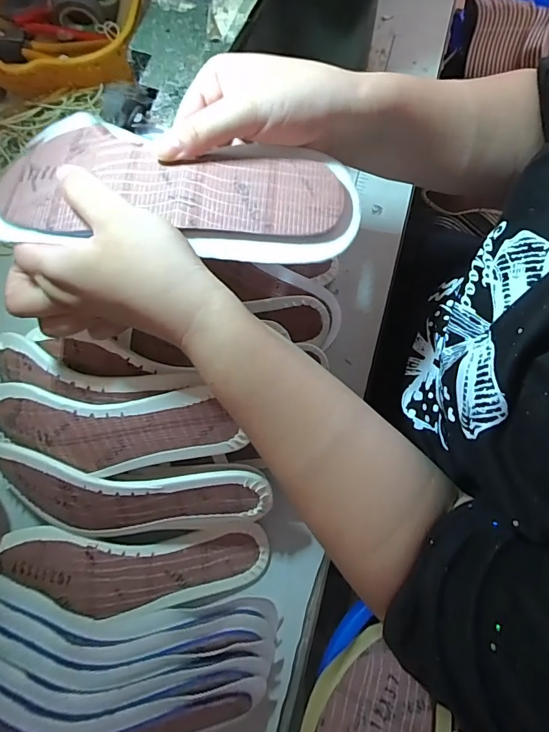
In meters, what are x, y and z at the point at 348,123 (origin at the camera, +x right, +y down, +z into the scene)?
(0.047, -0.154, 0.244)

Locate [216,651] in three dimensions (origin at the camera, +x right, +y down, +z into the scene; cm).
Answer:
(-3.8, 20.2, 35.1)

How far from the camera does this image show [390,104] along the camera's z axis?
0.242m

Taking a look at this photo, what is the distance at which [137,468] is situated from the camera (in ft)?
1.097

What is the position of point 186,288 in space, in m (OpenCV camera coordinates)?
(-0.044, -0.044, 0.224)

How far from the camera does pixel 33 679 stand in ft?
1.107

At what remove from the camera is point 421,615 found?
0.234 meters

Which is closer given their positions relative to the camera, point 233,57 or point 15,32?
point 233,57

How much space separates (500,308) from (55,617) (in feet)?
1.232

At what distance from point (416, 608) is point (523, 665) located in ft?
0.217

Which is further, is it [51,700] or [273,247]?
[51,700]

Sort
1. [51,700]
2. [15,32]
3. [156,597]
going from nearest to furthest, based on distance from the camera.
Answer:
[51,700] → [156,597] → [15,32]

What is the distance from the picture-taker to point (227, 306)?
234 mm

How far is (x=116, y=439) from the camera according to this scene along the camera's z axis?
1.067ft

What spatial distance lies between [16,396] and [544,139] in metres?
0.436

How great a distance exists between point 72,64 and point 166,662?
0.513 metres

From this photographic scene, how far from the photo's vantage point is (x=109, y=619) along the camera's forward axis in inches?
14.28

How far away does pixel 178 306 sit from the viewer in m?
0.223

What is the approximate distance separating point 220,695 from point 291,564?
0.317 ft

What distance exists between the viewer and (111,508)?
0.349 meters

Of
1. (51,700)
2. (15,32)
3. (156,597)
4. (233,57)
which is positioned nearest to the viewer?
(233,57)

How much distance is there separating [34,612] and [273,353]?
0.892 ft

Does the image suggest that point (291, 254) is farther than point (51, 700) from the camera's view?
No
